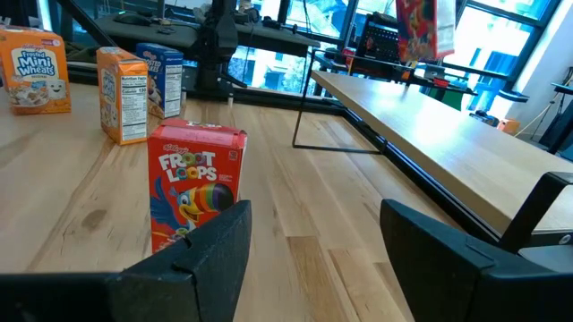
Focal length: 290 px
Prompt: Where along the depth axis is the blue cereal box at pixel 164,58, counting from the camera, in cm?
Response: The depth is 50.0 centimetres.

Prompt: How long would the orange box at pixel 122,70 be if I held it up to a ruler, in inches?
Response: It's about 5.3 inches long.

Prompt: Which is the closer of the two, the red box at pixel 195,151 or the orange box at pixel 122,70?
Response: The red box.

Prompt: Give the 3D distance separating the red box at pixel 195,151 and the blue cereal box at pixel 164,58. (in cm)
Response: It's about 35.3 centimetres.

